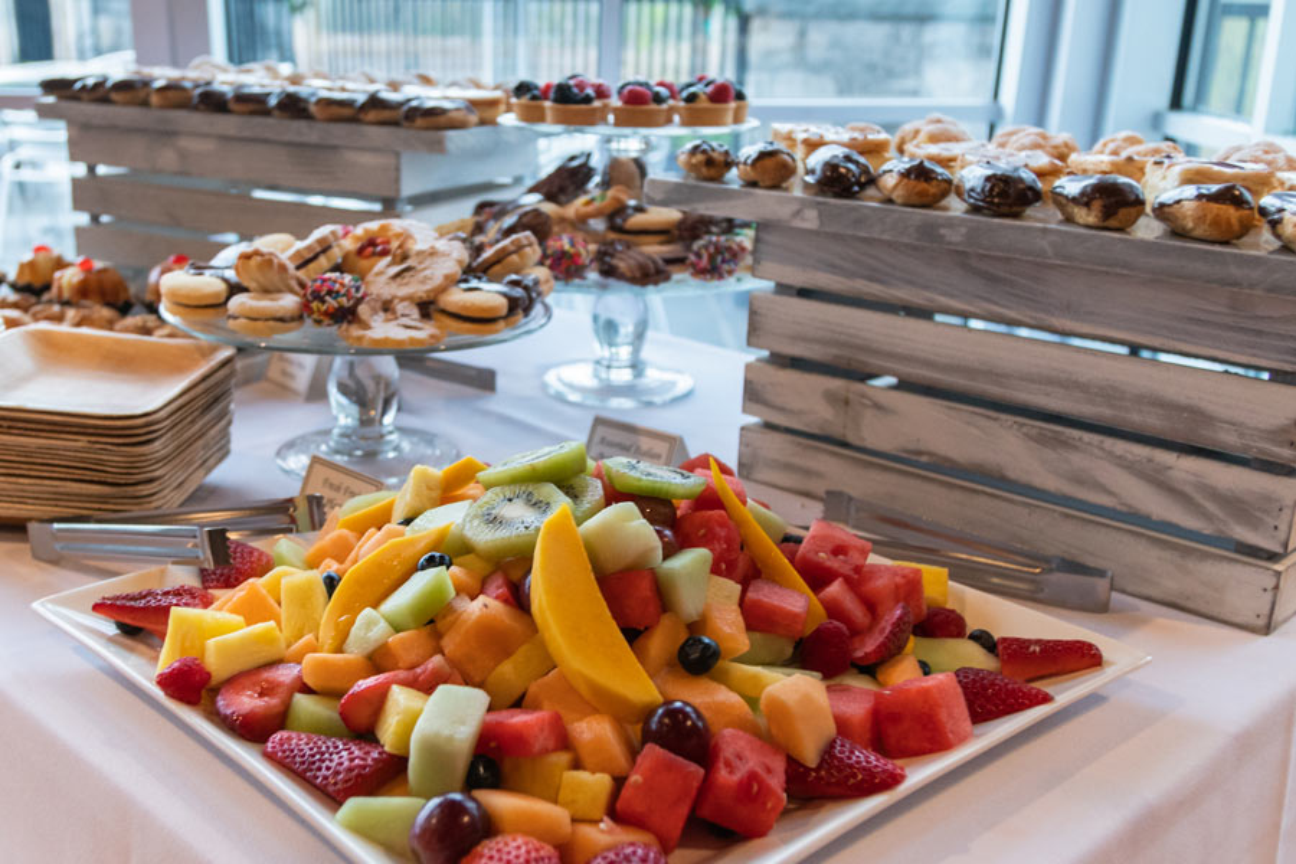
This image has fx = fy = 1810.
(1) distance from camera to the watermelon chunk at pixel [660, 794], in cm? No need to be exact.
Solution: 76 centimetres
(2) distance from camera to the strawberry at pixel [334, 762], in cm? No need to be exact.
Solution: 79 centimetres
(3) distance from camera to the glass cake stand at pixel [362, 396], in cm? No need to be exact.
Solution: 129 centimetres
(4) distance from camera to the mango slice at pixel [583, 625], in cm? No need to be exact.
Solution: 81 centimetres
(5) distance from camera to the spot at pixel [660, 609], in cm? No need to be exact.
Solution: 84 centimetres
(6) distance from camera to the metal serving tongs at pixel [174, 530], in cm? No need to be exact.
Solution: 102 centimetres
